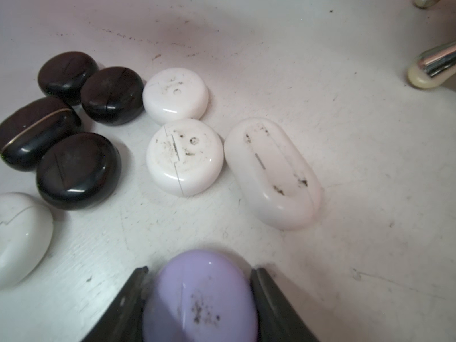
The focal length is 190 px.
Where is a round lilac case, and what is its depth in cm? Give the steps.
Location: (200, 304)
Edges: (149, 295), (252, 295)
Apparent size = 252 - 149 = 103 px
Physical size ≈ 4.2 cm
Distance = focal length × physical size / apparent size = 190 × 4.2 / 103 = 7.7 cm
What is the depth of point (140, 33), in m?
0.209
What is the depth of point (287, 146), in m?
0.106
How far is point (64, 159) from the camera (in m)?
0.114
